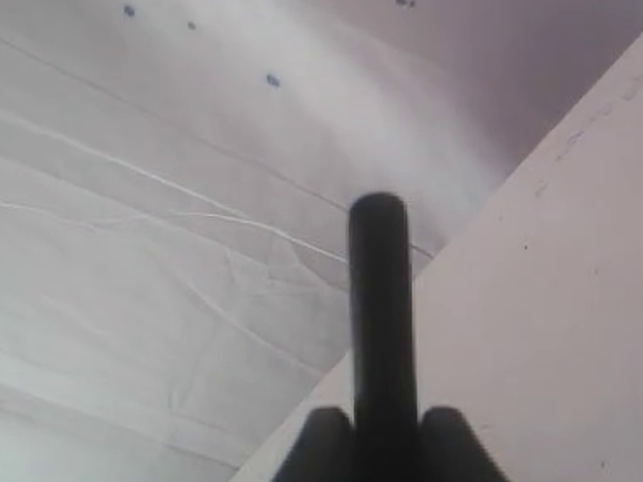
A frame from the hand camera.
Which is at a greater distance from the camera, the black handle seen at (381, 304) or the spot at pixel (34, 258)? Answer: The spot at pixel (34, 258).
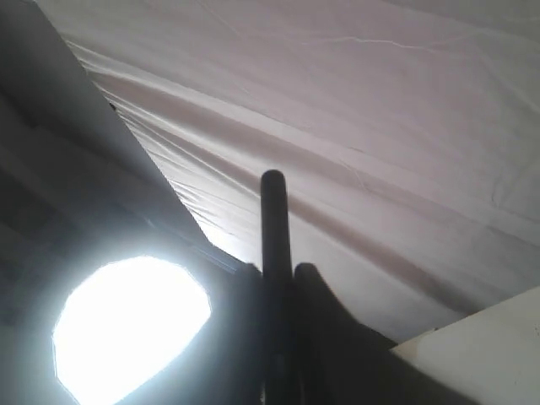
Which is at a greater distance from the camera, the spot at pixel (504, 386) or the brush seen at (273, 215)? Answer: The spot at pixel (504, 386).
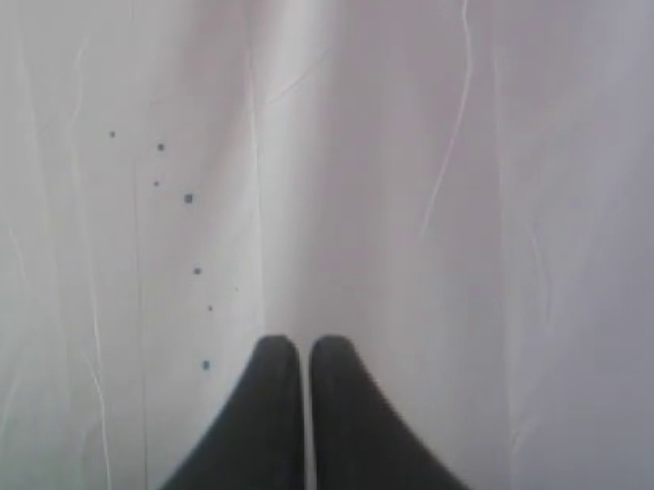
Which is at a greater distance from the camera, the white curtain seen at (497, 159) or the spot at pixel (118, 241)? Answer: The spot at pixel (118, 241).
